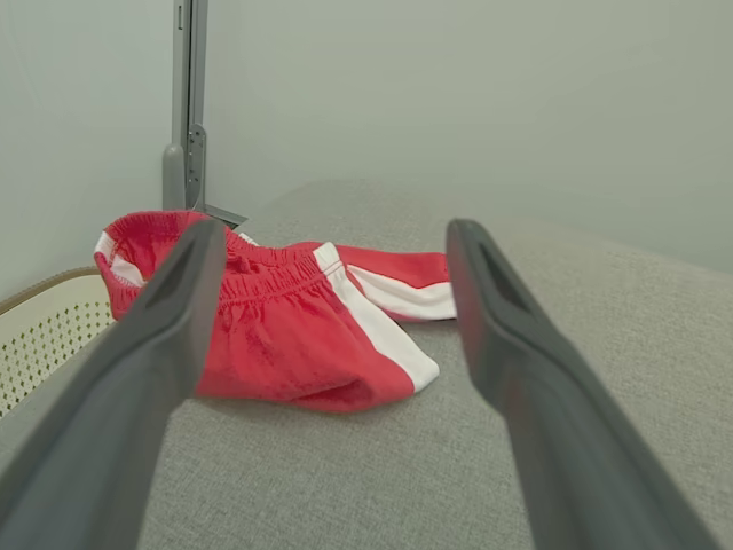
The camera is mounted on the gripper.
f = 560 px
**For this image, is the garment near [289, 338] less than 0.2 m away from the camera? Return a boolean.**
false

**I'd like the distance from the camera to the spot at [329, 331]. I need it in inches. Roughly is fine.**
12 in

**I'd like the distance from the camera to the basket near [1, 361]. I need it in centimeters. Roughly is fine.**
66 cm

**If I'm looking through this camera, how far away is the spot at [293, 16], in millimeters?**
836 mm

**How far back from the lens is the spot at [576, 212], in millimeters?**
849 mm

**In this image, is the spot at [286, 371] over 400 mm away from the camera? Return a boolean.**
false

